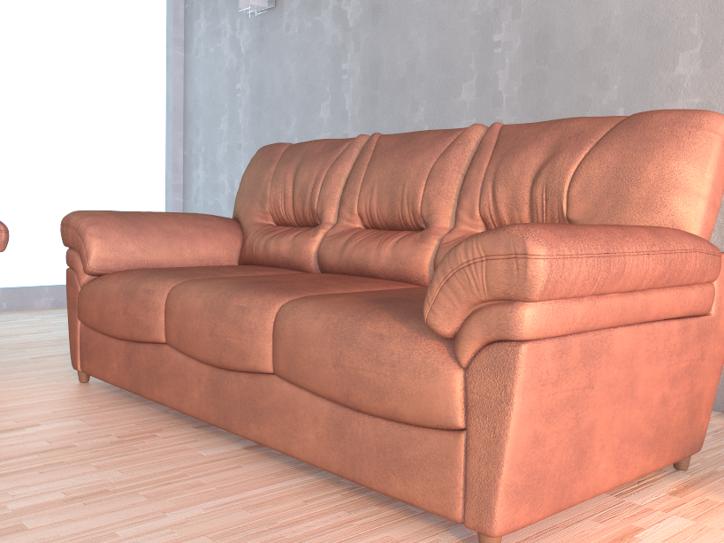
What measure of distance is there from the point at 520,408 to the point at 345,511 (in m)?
0.53

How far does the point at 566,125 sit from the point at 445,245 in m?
0.50

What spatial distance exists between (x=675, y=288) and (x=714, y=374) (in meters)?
0.38

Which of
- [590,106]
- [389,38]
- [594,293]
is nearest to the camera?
[594,293]

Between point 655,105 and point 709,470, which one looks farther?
point 655,105

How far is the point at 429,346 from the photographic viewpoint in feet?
5.31

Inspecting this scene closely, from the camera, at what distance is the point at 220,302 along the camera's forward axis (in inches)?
85.7

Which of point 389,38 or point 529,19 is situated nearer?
point 529,19

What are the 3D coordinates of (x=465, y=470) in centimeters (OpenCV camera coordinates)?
(20, 39, 156)

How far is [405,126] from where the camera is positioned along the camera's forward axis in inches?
159

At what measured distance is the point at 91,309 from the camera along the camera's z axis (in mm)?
2755

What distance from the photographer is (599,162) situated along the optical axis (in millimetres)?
2117

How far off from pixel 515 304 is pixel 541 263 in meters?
0.10

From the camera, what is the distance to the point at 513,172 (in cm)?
231

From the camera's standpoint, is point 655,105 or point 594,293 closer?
point 594,293

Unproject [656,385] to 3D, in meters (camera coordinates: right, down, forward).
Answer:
(0.68, 0.26, 1.84)

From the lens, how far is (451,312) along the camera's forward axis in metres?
1.56

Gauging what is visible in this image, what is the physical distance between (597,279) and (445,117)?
2429 millimetres

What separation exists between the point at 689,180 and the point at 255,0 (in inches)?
134

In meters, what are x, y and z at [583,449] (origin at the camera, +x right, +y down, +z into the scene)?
(0.46, 0.37, 1.67)

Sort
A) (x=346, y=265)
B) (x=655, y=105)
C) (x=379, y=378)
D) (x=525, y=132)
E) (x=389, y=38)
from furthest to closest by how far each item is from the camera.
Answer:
1. (x=389, y=38)
2. (x=655, y=105)
3. (x=346, y=265)
4. (x=525, y=132)
5. (x=379, y=378)

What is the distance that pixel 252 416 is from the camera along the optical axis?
2.09m

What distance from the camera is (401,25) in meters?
4.02
